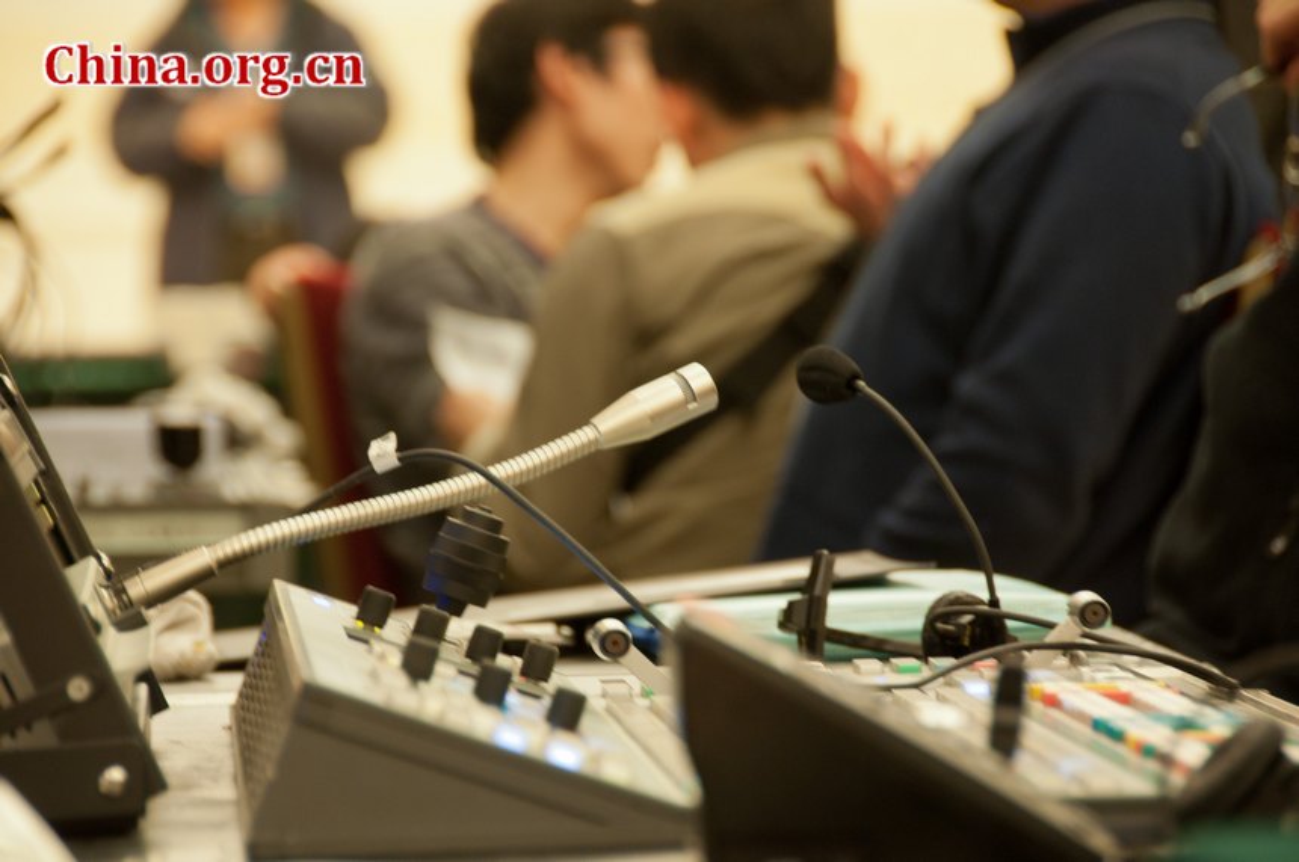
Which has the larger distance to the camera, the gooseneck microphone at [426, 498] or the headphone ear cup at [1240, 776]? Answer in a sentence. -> The gooseneck microphone is further away.
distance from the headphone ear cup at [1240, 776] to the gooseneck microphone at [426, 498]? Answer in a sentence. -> It's about 0.49 m.
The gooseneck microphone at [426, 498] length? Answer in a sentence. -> That's around 0.34 m.
